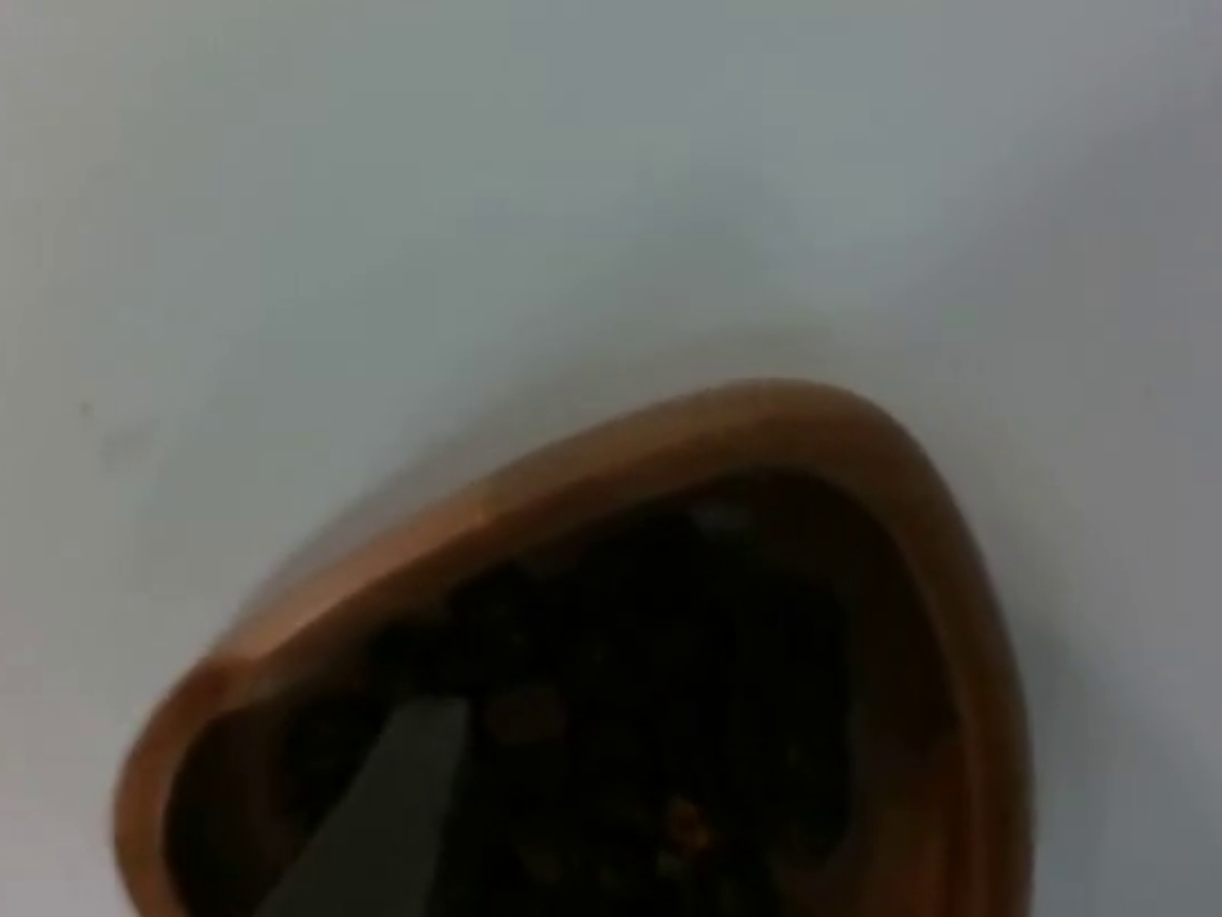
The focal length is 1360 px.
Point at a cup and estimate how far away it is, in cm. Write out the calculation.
Pixel: (688, 432)
Opposite edges: (214, 649), (1009, 649)
Size in pixels = 1009 - 214 = 795 px
Real size ≈ 9.4 cm
Depth = focal length · real size / size in pixels = 1360 · 9.4 / 795 = 16.1 cm
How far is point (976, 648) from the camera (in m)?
0.158
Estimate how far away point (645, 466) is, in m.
0.153
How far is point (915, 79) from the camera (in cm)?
17.1
